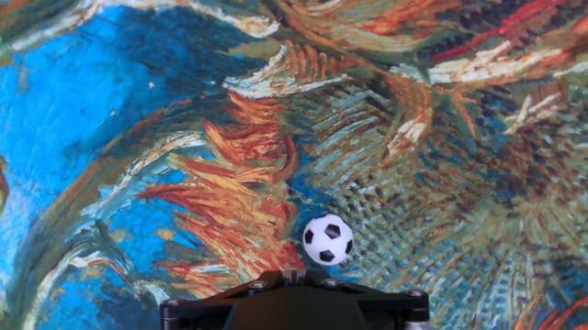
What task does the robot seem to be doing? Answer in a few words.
Reaching for a small ball
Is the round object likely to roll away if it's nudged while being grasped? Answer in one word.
Yes
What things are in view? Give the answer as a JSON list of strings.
["soccer ball", "surface with a colorful painted pattern", "black gripper"]
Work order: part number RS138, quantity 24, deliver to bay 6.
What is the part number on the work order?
The part number on the work order is RS138.
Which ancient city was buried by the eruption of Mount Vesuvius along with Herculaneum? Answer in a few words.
The Roman city of Pompeii
Give an estimate of the distance between pixel x=404, y=244 and the soccer ball at pixel x=328, y=240. I need it in millimeters. No need to be exact.
71
depth from camera for pixel x=188, y=175
I need it in millimeters. No need to be exact.
309
